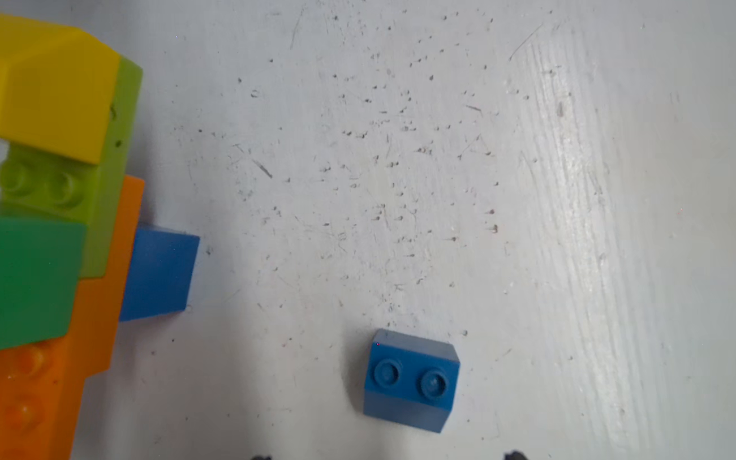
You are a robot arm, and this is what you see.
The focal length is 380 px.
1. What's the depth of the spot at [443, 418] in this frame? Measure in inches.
5.3 inches
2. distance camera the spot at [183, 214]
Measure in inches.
6.9 inches
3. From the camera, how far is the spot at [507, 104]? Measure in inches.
6.3 inches
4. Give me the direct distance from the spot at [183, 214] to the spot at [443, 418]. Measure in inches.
5.4 inches
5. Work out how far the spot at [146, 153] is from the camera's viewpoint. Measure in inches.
7.1 inches
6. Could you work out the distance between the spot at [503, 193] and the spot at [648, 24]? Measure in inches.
3.4 inches
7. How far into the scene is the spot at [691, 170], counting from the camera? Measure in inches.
5.8 inches
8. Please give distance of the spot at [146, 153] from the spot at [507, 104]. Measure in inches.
6.4 inches
